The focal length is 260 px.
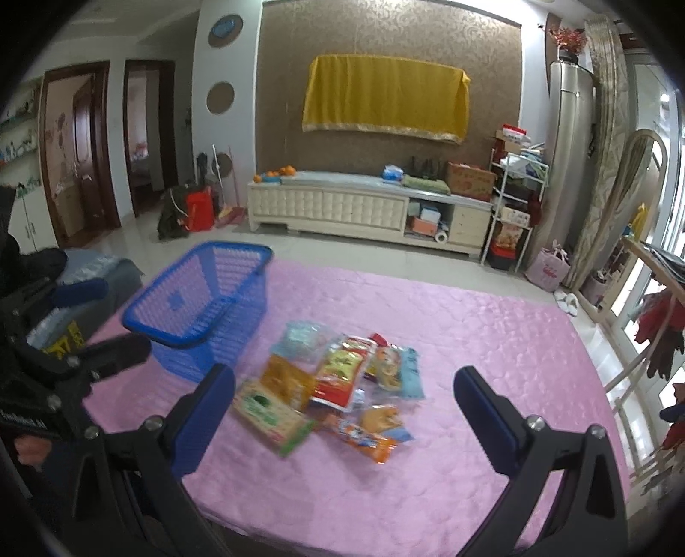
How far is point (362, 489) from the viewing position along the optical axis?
0.867 ft

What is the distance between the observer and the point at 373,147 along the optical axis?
5.698ft

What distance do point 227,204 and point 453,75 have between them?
2.121 metres

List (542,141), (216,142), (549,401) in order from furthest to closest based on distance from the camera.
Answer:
(216,142), (542,141), (549,401)

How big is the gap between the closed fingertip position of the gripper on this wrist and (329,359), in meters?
0.286

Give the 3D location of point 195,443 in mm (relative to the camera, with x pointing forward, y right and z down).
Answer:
(71, -53, 55)

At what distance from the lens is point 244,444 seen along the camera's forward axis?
0.300 m

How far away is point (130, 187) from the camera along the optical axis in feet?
6.885

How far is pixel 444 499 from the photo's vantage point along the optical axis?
0.804 ft

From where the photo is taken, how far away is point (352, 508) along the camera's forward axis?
0.242m

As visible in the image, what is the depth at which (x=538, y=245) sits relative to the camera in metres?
1.453

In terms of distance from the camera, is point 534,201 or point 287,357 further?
point 534,201

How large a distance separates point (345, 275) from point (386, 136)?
1.495 m

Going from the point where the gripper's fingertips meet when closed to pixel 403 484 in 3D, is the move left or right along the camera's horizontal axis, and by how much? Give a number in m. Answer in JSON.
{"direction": "right", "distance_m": 0.076}

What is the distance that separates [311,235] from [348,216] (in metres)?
0.314

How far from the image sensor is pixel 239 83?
1.484 metres

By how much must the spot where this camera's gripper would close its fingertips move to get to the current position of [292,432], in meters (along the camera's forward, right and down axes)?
(0.187, -0.072, 0.160)

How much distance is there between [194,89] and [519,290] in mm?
2988

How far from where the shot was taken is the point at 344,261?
1.590 m

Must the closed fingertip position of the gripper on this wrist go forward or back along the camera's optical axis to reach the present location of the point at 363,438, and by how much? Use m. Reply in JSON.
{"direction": "forward", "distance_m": 0.163}

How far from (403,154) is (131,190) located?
291.8 cm

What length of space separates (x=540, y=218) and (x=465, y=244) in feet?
1.941

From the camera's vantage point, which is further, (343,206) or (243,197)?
(243,197)

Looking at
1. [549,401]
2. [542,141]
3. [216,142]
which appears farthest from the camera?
[216,142]

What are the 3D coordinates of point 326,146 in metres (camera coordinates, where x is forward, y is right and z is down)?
(1.787, -0.137, -1.068)

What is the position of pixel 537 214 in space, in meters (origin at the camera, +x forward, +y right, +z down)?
(1.343, 1.277, -0.483)

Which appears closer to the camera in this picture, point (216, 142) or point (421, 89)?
point (421, 89)
